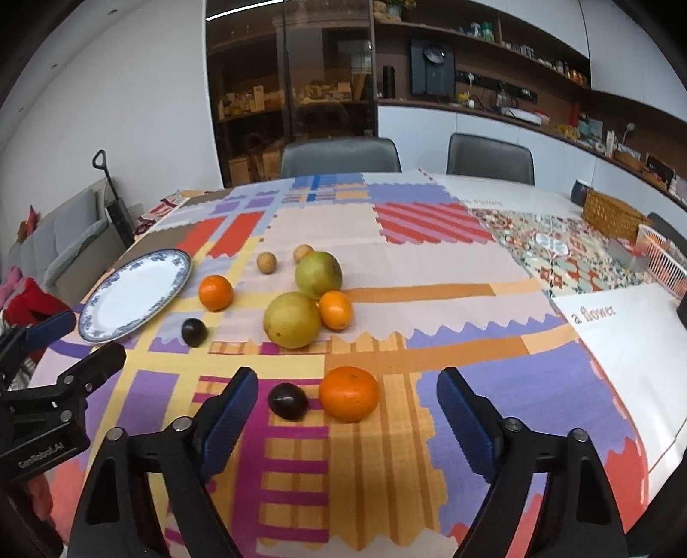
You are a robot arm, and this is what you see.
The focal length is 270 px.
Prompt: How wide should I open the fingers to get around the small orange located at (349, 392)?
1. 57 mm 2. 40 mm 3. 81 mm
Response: 2

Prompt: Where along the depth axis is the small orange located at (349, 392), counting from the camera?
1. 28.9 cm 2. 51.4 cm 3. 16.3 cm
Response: 3

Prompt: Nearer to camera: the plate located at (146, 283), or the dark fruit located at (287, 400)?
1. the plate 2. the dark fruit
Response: 2

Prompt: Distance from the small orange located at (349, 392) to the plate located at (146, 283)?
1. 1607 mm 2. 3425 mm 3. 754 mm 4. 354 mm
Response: 4

